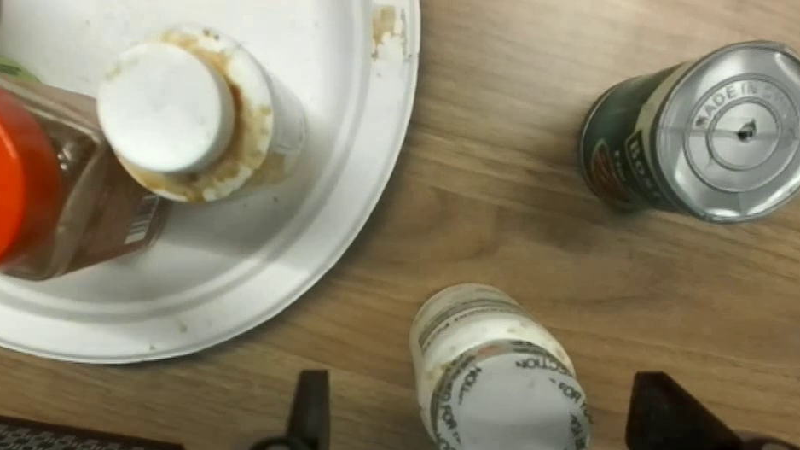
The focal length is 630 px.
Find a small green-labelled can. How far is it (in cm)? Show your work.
Position in the image: (705, 133)
Edge pixels: (681, 64), (734, 222)
Span in the image = √((734 - 681)² + (222 - 64)²) = 167 px
Physical span ≈ 4.4 cm
Depth = focal length · physical span / span in the image = 630 · 4.4 / 167 = 16.6 cm
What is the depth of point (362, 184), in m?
0.21
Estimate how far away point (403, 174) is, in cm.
22.7
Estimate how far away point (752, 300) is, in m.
0.23
